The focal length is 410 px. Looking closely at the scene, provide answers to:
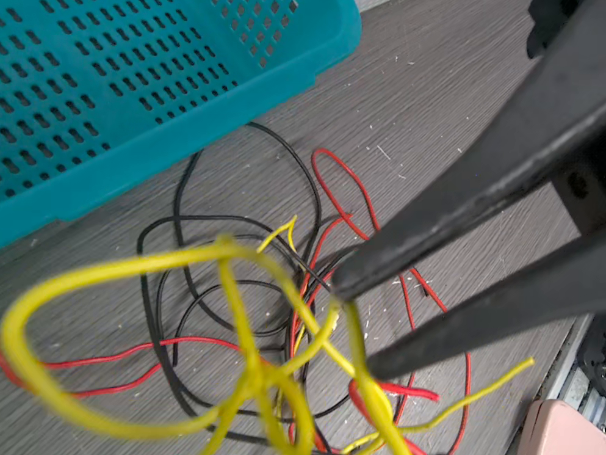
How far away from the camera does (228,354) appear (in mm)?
291

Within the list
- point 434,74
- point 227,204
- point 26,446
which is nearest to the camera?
point 26,446

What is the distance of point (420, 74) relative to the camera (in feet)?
1.379

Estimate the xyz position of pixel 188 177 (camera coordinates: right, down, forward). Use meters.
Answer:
(-0.074, -0.032, 0.318)

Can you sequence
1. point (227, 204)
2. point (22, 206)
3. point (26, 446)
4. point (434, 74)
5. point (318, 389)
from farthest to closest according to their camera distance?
1. point (434, 74)
2. point (227, 204)
3. point (318, 389)
4. point (26, 446)
5. point (22, 206)

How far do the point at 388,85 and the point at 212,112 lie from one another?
233 millimetres

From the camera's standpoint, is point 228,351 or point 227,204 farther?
point 227,204

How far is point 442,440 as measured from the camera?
1.033 ft

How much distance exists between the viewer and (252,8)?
319 mm

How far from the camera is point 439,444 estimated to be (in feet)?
1.025

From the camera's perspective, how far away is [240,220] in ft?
1.050

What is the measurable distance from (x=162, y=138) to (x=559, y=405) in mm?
368

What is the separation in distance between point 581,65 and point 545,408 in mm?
368

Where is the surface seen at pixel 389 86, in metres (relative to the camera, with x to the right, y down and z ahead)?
(0.088, -0.130, 0.403)

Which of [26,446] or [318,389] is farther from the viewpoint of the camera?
[318,389]

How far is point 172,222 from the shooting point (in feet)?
1.004

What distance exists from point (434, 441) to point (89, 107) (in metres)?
0.332

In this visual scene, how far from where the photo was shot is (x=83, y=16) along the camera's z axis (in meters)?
0.324

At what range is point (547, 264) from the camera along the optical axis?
0.065 m

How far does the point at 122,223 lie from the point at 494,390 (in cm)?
32.0

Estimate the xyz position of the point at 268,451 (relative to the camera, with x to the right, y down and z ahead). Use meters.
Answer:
(-0.021, 0.140, 0.281)

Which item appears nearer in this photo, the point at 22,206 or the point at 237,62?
the point at 22,206

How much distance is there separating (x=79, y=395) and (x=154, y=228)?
9.8 centimetres
